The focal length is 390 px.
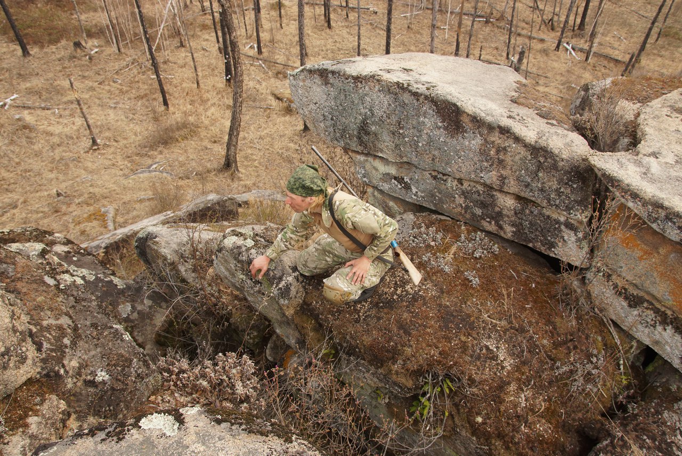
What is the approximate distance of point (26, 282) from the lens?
327cm

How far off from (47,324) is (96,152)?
1132 cm

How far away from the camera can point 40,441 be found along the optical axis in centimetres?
236

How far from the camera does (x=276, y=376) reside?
141 inches

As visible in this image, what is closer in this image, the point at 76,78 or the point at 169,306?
the point at 169,306

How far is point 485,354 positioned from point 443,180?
194cm

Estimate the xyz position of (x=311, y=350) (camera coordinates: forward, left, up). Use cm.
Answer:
(400, 30, -125)

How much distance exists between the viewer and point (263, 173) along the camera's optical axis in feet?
38.4

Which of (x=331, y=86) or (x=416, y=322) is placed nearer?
(x=416, y=322)

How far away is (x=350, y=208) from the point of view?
10.9 feet

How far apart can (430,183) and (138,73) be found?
17.1 m

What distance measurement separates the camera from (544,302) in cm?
381

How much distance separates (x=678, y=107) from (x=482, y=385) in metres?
3.60

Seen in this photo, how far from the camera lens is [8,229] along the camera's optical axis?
4992 millimetres

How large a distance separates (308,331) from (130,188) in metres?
8.86

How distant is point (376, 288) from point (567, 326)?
1.81 m

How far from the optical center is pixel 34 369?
2635mm

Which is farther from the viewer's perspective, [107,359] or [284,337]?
[284,337]

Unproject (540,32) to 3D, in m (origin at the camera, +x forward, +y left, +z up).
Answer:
(21.31, -10.87, 10.65)

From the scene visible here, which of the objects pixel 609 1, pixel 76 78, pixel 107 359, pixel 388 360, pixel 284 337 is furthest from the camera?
pixel 609 1

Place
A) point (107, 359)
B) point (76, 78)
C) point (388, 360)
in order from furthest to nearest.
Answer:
point (76, 78) → point (388, 360) → point (107, 359)

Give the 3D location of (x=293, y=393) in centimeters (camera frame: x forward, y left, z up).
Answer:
(378, 46, -160)

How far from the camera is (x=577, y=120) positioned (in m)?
4.34
